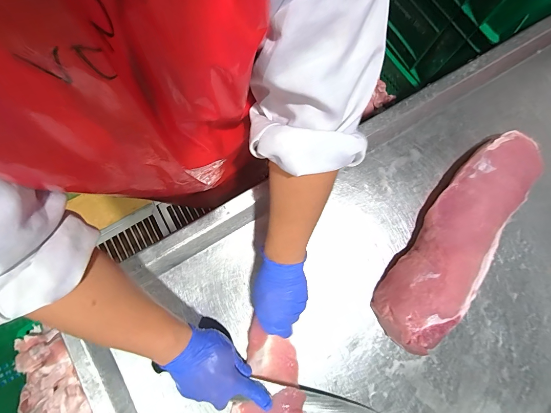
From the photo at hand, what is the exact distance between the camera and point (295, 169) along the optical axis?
0.286m

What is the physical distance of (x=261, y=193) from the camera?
1.690ft

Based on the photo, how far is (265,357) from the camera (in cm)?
48.1

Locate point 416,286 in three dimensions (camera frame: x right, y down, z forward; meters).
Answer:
(0.215, 0.122, 0.466)

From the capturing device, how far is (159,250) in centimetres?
47.4

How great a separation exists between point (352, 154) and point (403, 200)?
29.1 cm

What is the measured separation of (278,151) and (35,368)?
2.908ft

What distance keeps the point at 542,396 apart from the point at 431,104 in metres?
0.521

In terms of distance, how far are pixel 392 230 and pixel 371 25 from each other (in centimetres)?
36.8

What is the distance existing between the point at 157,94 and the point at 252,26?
0.273 feet

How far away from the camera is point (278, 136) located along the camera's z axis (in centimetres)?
28.3

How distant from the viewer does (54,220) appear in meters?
0.277

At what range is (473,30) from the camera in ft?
2.313

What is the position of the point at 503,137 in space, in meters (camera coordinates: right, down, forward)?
(0.402, -0.125, 0.528)

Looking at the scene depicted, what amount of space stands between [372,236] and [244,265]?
0.765 ft

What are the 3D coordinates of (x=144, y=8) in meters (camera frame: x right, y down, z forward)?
(-0.075, -0.113, 0.153)

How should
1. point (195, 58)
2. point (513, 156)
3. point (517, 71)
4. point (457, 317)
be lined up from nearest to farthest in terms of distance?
point (195, 58)
point (457, 317)
point (513, 156)
point (517, 71)

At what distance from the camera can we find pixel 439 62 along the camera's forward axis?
0.862 meters

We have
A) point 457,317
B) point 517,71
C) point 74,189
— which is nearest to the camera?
point 74,189

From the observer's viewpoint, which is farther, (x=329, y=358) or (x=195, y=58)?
(x=329, y=358)

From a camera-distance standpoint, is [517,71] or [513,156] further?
[517,71]

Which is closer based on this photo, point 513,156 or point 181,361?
point 181,361

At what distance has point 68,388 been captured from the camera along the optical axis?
2.255 feet
